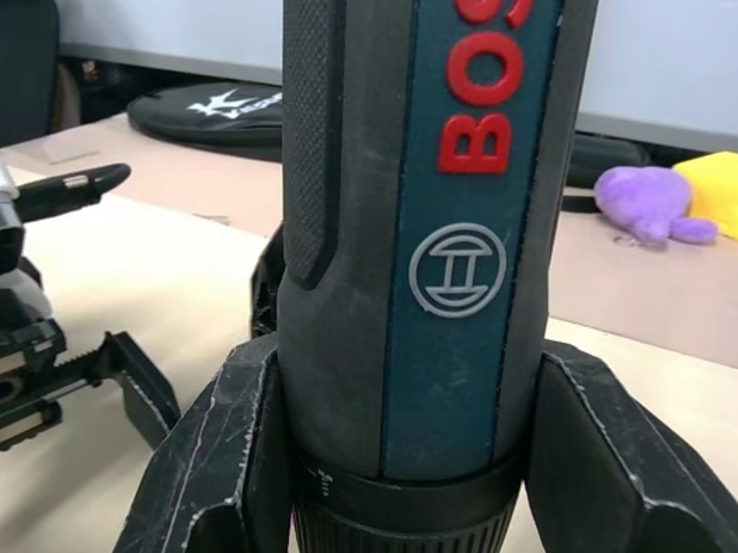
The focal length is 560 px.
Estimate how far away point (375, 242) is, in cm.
6.4
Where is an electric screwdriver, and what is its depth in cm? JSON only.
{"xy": [434, 68], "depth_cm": 5.8}
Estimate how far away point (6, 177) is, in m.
0.177
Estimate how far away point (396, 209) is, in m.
0.062
